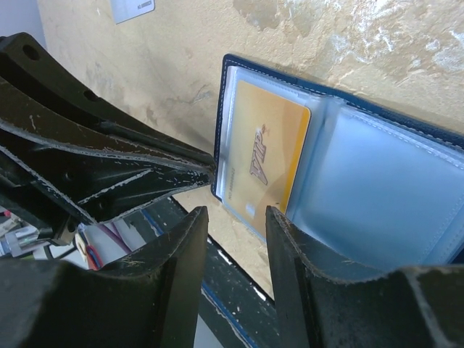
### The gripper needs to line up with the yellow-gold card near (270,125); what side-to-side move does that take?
1.8 centimetres to the right

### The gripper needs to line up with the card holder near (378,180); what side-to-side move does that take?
5.6 centimetres to the right

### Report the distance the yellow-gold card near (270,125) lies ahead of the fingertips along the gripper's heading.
around 3.2 centimetres

